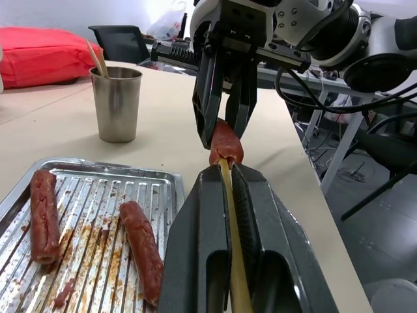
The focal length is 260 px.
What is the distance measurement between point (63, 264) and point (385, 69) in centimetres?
35.0

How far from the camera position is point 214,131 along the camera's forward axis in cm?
14.8

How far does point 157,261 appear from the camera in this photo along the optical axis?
17.5 cm

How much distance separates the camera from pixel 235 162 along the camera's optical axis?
116 mm

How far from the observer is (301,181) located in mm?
324

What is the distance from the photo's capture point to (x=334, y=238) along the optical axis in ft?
0.810

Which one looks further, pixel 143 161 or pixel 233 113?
pixel 143 161

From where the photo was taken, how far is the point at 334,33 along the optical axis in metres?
0.256

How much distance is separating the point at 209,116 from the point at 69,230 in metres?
0.147

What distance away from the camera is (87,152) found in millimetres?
312

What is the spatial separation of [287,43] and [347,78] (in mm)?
88

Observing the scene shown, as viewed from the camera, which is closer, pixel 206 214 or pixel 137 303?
pixel 206 214

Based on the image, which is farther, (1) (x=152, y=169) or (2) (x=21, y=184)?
(1) (x=152, y=169)

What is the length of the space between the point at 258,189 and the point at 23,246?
189mm

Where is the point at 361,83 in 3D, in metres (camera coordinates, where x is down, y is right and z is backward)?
(-0.086, 0.179, -0.295)

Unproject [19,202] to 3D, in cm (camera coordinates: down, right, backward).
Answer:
(3.9, -15.8, -21.3)

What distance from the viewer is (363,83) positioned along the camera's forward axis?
0.968 feet
